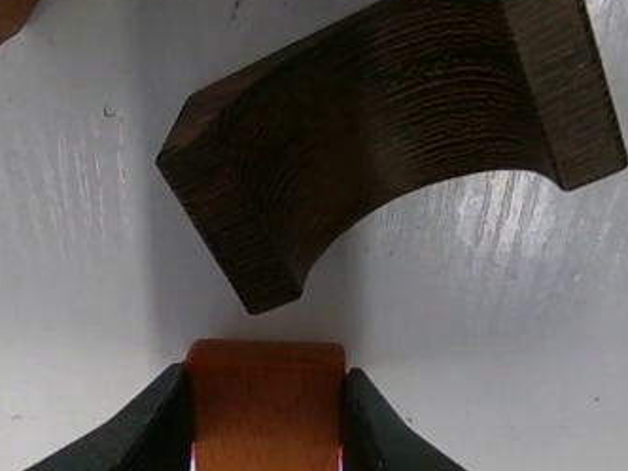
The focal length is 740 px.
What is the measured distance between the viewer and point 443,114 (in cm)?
11.8

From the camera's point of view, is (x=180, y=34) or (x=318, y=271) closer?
(x=180, y=34)

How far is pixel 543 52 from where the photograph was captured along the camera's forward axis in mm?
96

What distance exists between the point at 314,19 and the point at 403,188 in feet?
0.101

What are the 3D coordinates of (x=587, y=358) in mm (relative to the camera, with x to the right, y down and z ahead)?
(57, 26, 154)

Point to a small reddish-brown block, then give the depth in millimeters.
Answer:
(267, 437), 144 millimeters

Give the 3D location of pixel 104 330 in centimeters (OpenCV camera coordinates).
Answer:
(-4.4, 2.0, 15.3)

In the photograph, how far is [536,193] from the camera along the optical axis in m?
0.136

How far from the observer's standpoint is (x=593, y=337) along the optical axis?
0.151 meters

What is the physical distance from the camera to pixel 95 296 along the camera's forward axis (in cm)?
14.9

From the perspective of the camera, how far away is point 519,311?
0.487 ft

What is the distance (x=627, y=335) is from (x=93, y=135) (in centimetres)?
11.1

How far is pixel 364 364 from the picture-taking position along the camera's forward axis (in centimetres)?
15.6

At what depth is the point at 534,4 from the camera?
9.3 centimetres

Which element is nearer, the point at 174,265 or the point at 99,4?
the point at 99,4

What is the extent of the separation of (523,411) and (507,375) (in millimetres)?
11

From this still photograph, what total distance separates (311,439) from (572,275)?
0.060m
